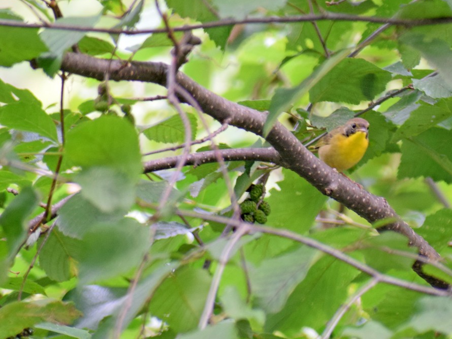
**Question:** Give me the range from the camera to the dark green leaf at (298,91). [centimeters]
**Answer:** about 62.8 cm

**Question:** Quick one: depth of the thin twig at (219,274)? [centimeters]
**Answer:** about 56.3 cm

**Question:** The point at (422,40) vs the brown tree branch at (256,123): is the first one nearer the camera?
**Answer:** yes

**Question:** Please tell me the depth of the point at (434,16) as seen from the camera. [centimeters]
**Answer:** about 65.6 cm

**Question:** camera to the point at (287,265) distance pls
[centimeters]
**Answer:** about 61.4 cm

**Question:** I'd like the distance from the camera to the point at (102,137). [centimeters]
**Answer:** about 60.0 cm

